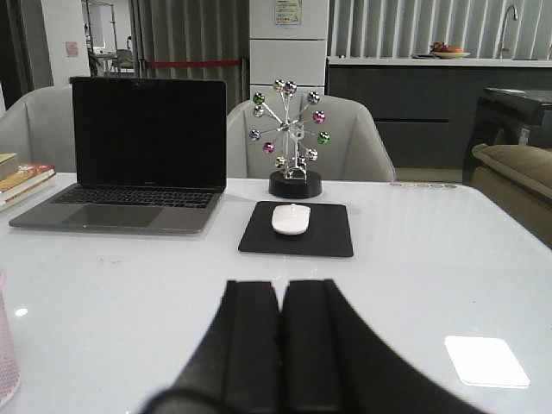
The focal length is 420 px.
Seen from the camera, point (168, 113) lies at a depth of 0.809 m.
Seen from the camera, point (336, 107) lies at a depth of 1.036 m.
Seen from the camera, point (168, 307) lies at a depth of 0.468 m.
